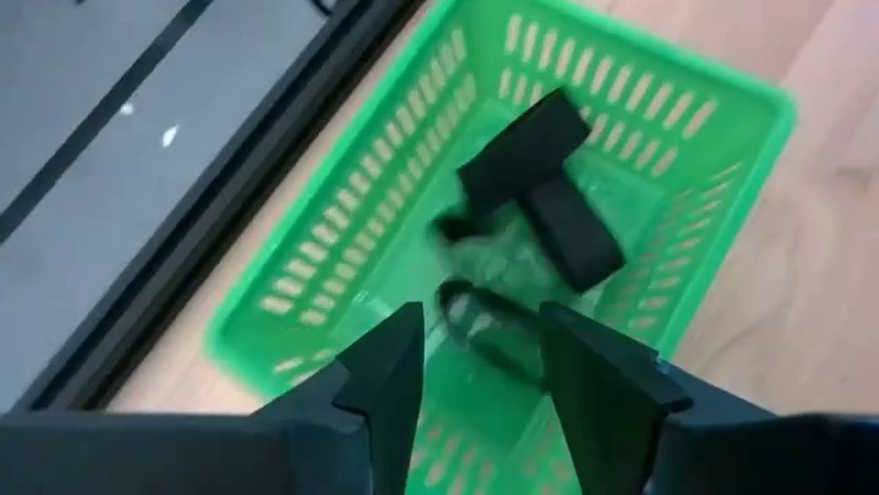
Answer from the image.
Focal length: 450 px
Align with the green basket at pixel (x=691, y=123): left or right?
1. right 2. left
1. right
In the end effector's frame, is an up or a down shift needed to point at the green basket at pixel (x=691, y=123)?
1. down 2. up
2. up
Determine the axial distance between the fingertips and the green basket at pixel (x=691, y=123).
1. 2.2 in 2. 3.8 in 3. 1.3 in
1. 2.2 in
